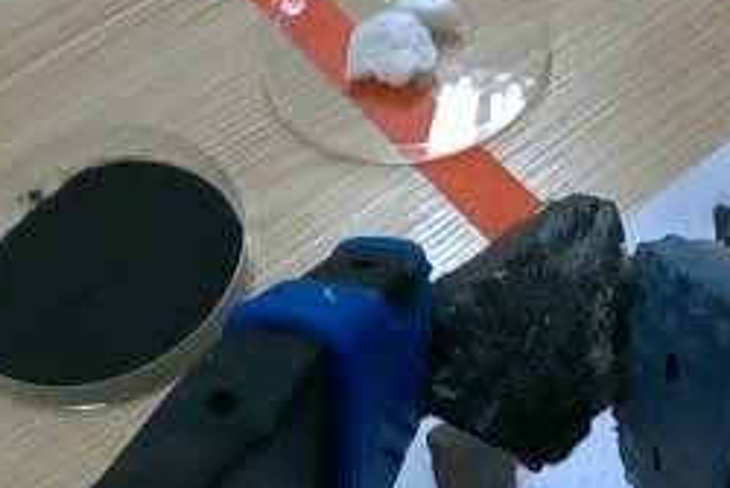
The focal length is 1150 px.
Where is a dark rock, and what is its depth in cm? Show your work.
Position in the image: (532, 317)
Edges: (432, 327), (622, 333)
Apparent span = √((622 - 432)² + (333 - 327)²) = 190 px
True span ≈ 2.5 cm
Depth = focal length · true span / apparent span = 1150 · 2.5 / 190 = 15.1 cm
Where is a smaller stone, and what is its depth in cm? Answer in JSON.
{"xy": [474, 471], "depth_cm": 26.7}
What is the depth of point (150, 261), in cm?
32.3
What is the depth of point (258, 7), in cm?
37.9
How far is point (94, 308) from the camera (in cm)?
31.7
